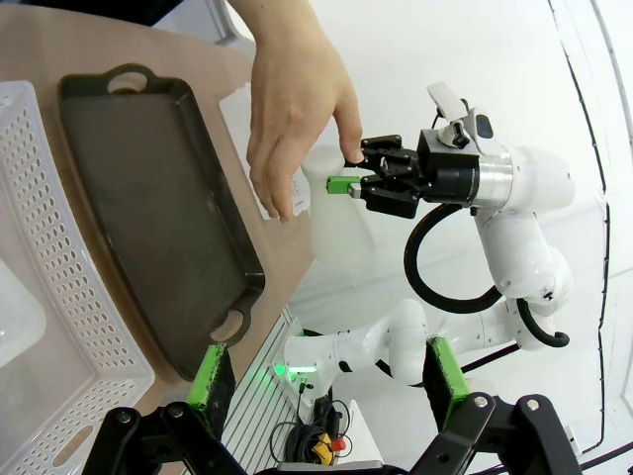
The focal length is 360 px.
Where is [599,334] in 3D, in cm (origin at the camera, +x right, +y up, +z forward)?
(159.9, -52.1, 152.9)

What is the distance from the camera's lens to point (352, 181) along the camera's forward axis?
414mm

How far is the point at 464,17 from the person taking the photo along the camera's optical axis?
1.221 m

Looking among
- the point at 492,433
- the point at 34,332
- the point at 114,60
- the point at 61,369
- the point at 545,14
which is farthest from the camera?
the point at 545,14

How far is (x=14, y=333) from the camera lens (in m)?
0.164

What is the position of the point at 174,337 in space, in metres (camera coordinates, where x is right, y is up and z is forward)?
(-0.178, -0.120, 0.418)

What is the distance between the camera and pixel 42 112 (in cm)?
29.3

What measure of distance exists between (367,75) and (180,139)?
1168 millimetres

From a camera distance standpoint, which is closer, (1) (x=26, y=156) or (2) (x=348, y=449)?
(1) (x=26, y=156)

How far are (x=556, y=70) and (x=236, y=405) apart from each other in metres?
1.713

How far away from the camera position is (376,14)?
1315 millimetres

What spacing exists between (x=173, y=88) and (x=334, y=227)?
34.8 cm

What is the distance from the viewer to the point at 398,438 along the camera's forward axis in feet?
7.288

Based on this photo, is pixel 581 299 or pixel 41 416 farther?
pixel 581 299

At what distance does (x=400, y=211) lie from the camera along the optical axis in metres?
0.407

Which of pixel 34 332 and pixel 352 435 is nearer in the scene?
pixel 34 332

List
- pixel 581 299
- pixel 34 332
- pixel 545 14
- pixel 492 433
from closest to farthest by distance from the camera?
pixel 492 433
pixel 34 332
pixel 545 14
pixel 581 299

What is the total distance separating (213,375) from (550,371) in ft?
7.441

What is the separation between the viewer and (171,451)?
0.289ft

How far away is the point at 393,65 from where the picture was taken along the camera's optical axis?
1.405 m

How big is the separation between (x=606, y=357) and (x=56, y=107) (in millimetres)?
2579

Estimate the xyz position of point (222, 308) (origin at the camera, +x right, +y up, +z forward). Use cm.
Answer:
(-14.3, -10.0, 53.0)

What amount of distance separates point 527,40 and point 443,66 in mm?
415
